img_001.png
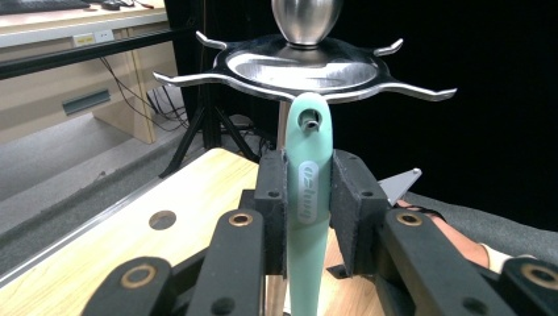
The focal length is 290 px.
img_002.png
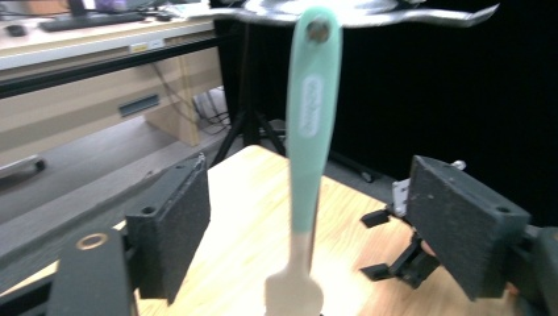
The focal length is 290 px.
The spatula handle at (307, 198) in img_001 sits 0.11 metres from the camera.
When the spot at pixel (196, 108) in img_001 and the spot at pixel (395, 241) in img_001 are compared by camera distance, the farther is the spot at pixel (196, 108) in img_001.
